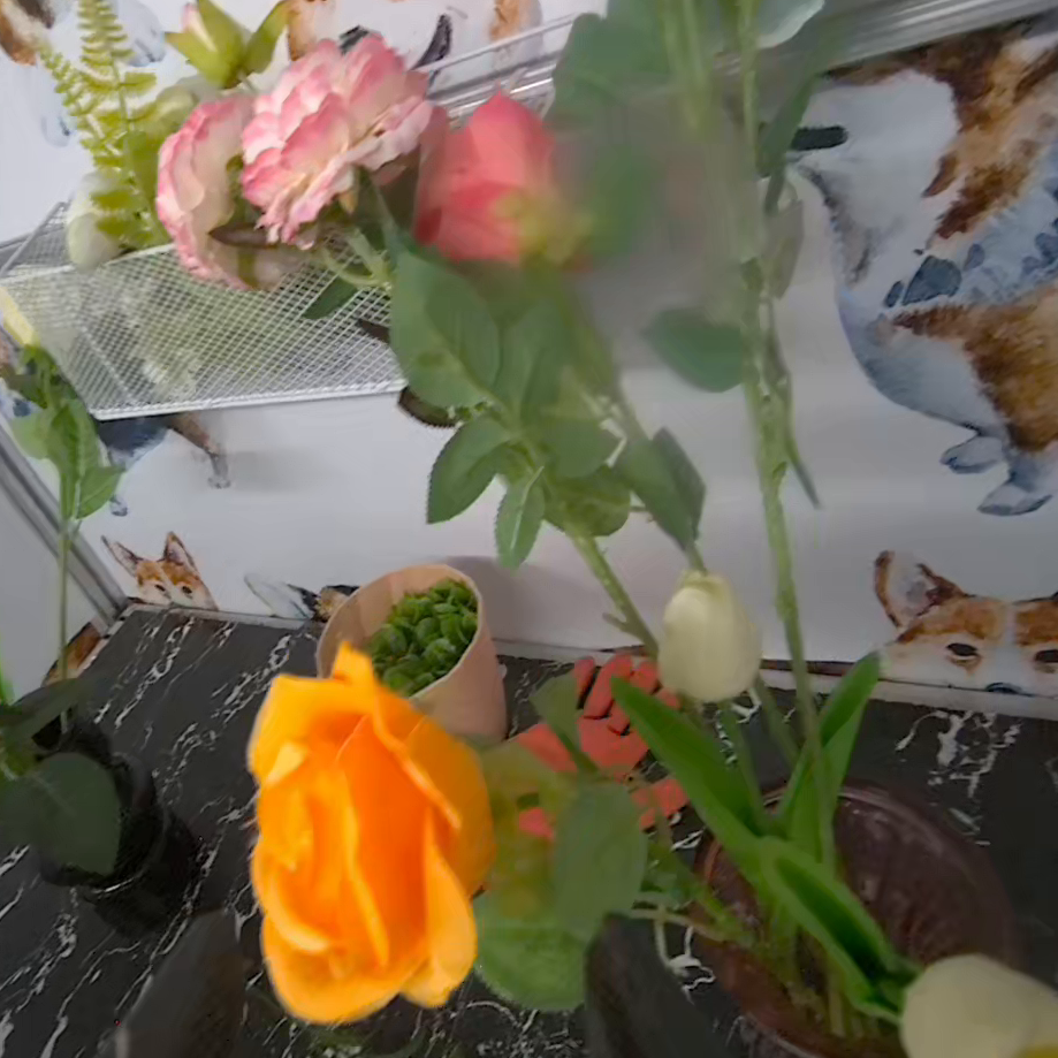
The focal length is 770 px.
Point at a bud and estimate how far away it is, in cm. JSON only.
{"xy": [710, 639], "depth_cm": 25.6}
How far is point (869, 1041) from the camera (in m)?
0.243
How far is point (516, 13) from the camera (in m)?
0.411
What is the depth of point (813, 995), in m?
0.257
